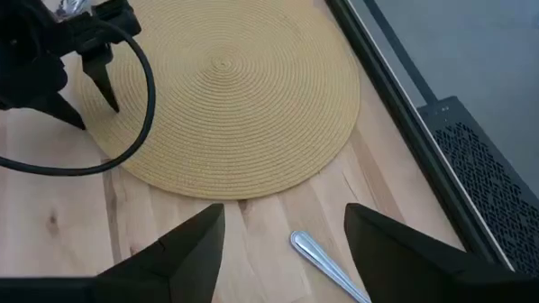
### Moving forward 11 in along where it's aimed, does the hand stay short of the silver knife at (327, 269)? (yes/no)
no

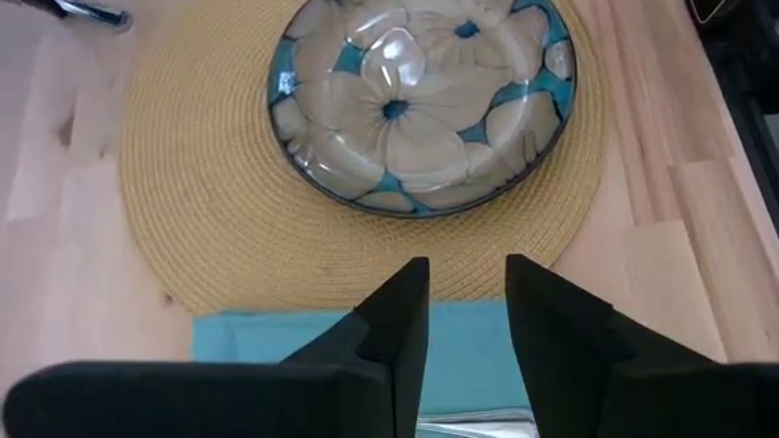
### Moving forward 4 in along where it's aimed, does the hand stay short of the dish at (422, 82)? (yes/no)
yes

